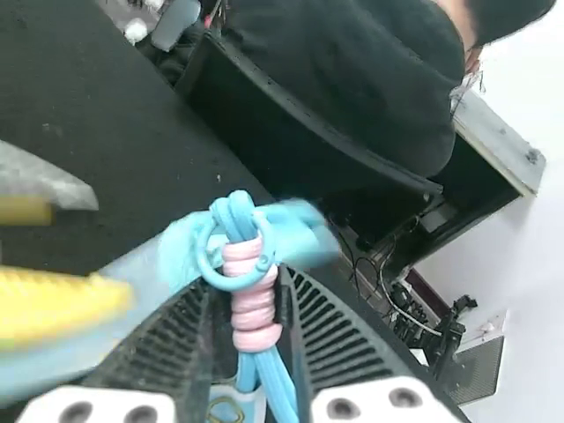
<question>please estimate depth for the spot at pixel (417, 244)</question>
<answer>213cm</answer>
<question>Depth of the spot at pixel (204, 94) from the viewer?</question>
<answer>58cm</answer>
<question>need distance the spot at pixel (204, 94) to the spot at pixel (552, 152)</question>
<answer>193cm</answer>
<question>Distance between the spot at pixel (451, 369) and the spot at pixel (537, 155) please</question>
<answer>111cm</answer>
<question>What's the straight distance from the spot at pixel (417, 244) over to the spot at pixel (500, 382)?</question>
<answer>87cm</answer>
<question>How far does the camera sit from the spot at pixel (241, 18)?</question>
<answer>56cm</answer>
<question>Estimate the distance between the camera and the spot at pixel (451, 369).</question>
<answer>162cm</answer>
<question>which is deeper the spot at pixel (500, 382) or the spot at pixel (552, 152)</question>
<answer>the spot at pixel (552, 152)</answer>
